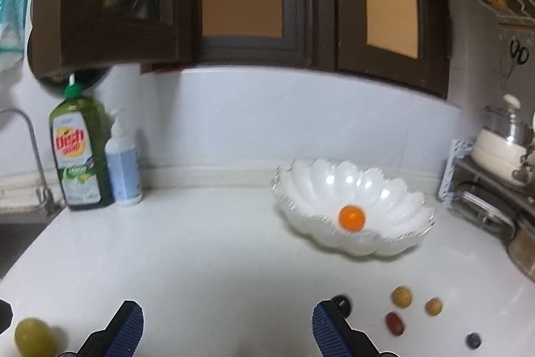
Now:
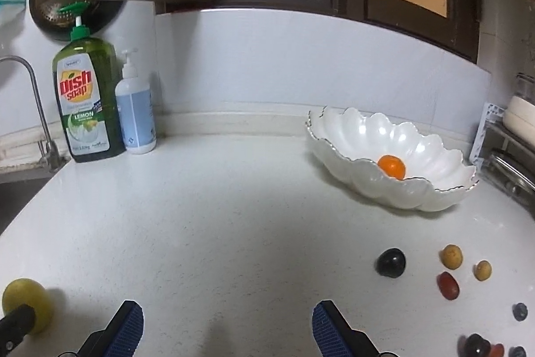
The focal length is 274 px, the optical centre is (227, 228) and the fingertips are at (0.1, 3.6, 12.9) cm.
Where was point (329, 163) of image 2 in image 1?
[291, 218]
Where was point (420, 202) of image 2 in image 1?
[375, 249]
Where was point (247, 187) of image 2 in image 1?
[220, 240]
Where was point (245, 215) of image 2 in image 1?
[220, 262]
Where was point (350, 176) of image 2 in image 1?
[309, 229]
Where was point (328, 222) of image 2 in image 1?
[288, 271]
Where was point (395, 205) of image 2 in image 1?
[351, 253]
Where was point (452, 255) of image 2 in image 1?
[400, 295]
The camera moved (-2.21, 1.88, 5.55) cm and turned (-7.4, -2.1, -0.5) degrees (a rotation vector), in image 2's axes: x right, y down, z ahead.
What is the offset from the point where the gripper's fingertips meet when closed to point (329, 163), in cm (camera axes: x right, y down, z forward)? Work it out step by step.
Same point in image 1: (291, 218)
Lens distortion: too large to triangulate
Depth ≈ 31.9 cm
Right of the camera ≈ 12.8 cm
Down from the camera ≈ -8.1 cm
Offset = (right, down, depth) − fingertips = (12.8, -8.1, 31.9) − (0.1, 3.6, 12.9) = (12.7, -11.7, 19.0) cm
Between the fingers? no
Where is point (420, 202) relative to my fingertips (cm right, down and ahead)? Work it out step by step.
Same point in image 1: (375, 249)
Lens distortion: too large to triangulate
Depth ≈ 26.1 cm
Right of the camera ≈ 22.6 cm
Down from the camera ≈ -3.0 cm
Offset = (right, down, depth) − fingertips = (22.6, -3.0, 26.1) − (0.1, 3.6, 12.9) = (22.5, -6.6, 13.2) cm
Between the fingers? no
